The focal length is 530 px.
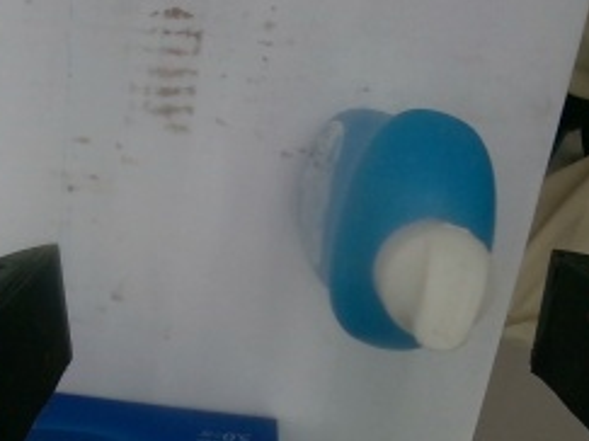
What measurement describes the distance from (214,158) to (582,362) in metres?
0.264

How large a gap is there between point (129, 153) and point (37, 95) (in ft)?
0.211

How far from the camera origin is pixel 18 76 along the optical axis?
11.87 inches

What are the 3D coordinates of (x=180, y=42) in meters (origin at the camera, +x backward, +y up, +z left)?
(-0.310, 0.106, 0.068)

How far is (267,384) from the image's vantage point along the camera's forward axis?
0.358 meters

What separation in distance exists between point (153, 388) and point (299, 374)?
100 millimetres

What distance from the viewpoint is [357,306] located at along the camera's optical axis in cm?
17.7

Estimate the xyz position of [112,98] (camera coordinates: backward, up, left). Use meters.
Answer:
(-0.311, 0.074, 0.110)

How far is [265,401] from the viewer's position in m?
0.359

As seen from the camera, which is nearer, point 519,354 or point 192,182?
point 192,182

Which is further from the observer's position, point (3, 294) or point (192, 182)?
point (192, 182)

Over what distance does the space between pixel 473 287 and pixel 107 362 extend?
27.1cm

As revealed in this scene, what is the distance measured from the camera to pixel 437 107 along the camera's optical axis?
0.338 m

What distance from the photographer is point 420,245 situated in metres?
0.153

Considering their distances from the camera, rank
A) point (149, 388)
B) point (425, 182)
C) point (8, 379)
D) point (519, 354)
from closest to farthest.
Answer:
point (8, 379) < point (425, 182) < point (149, 388) < point (519, 354)

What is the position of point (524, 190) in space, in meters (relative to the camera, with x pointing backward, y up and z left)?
(-0.353, 0.019, -0.147)

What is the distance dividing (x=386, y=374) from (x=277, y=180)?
15.5cm

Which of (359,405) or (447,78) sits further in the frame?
(359,405)

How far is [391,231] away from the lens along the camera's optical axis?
16.6 centimetres

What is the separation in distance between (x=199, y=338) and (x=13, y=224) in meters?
0.141

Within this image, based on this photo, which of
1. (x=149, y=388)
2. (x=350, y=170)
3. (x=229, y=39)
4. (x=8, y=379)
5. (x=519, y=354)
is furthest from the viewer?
(x=519, y=354)

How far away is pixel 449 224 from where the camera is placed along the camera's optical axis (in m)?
0.161

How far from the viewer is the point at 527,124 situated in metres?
0.346
